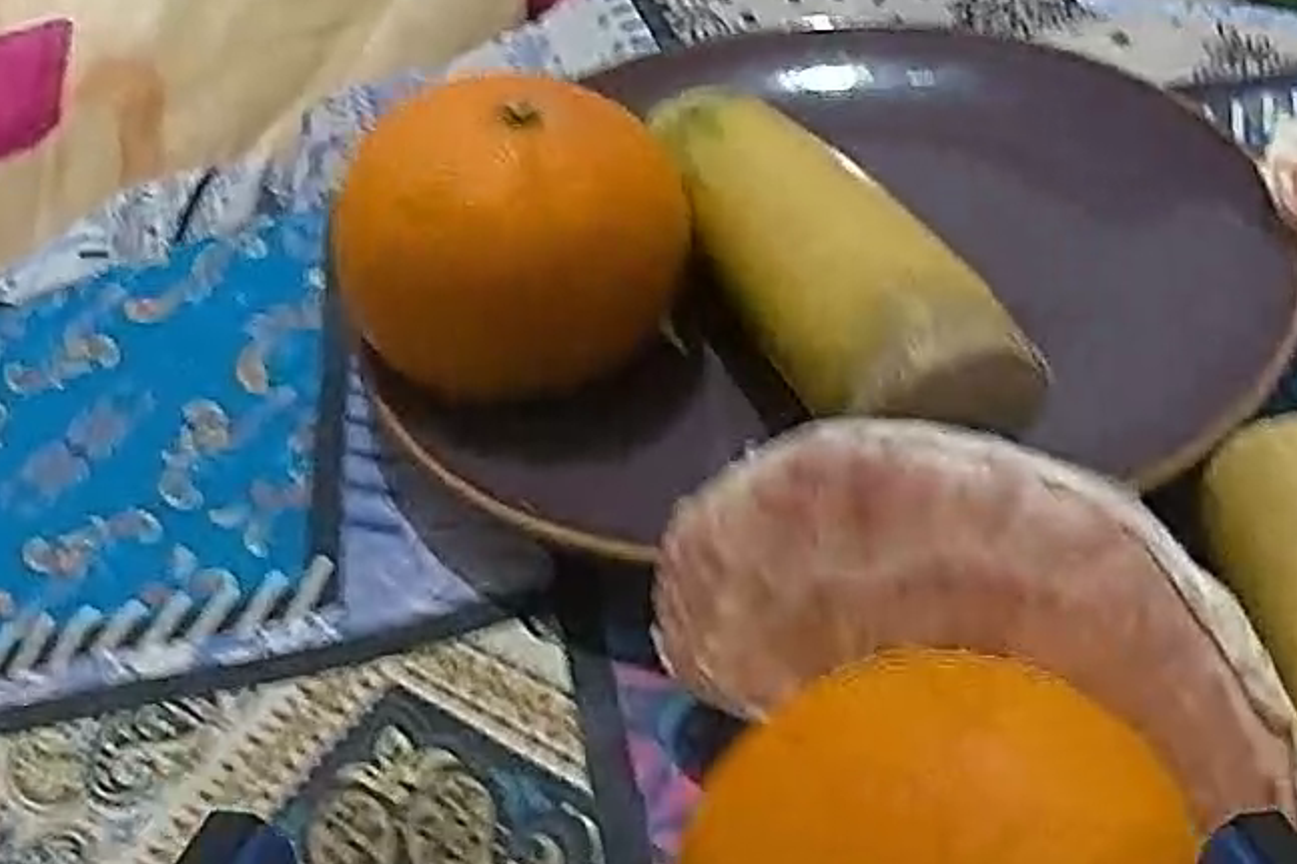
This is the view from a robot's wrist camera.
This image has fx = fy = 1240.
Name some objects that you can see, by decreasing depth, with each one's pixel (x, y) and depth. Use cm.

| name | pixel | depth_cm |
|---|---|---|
| orange fruit | [496, 237] | 20.3 |
| yellow-green cylindrical vegetable | [860, 307] | 19.6 |

